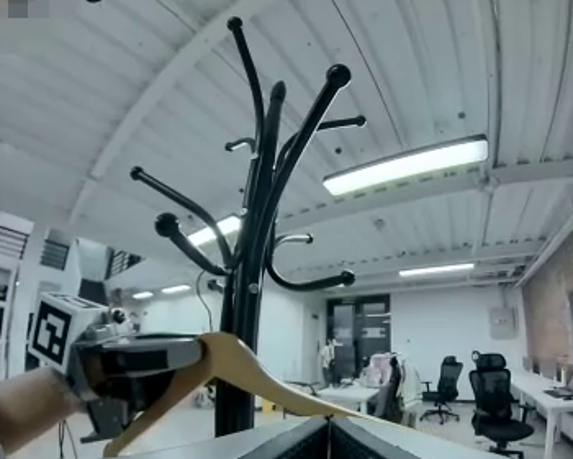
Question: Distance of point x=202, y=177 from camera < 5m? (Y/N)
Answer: Y.

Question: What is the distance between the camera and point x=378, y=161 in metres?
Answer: 1.69m.

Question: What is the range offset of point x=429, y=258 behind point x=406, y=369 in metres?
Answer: 1.54m.

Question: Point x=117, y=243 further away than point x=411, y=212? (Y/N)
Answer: Y.

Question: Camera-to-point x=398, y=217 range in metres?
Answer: 2.99m.

